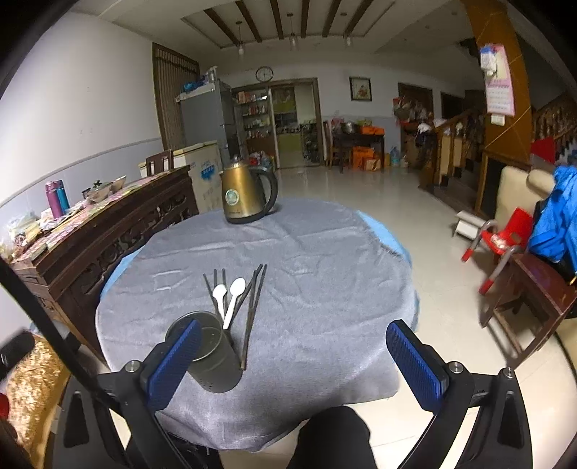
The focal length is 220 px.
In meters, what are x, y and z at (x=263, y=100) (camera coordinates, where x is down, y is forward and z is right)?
(-3.333, 3.940, -0.629)

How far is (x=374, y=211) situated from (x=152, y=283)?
7.111 ft

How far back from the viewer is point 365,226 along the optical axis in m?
0.642

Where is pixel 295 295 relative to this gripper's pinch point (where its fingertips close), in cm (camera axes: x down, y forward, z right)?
(4.4, 29.9, 0.4)

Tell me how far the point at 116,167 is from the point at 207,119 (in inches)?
62.74

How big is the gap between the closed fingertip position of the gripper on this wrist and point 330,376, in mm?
207

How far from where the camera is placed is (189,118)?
8.188 ft

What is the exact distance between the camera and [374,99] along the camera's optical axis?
3.675m

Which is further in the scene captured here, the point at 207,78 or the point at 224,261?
the point at 207,78

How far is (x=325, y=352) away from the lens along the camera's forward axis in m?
0.313

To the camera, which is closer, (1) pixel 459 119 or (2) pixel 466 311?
(2) pixel 466 311

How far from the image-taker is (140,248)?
681 mm

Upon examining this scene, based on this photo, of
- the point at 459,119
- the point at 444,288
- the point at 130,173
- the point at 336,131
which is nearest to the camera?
the point at 444,288

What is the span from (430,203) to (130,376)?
297.8 cm

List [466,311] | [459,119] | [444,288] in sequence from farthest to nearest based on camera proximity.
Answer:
[459,119]
[444,288]
[466,311]

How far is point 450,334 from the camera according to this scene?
866 mm

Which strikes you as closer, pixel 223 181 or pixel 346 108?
pixel 223 181

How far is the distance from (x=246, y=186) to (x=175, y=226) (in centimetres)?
36.0

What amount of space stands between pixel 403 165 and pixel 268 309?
500.7 centimetres

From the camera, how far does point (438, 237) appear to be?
165.0 cm

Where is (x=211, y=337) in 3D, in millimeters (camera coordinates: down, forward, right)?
(97, 233, -95)

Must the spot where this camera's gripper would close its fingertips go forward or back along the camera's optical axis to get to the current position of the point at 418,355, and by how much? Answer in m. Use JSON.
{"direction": "back", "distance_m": 0.055}

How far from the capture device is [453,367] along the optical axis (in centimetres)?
6.2

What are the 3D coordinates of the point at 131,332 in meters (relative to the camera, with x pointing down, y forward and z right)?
(0.165, 0.357, -0.341)

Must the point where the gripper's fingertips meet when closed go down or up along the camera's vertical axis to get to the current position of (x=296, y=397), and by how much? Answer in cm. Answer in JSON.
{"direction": "down", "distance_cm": 15.7}

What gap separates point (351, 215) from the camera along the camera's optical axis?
2.348 feet

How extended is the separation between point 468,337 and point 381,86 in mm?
4980
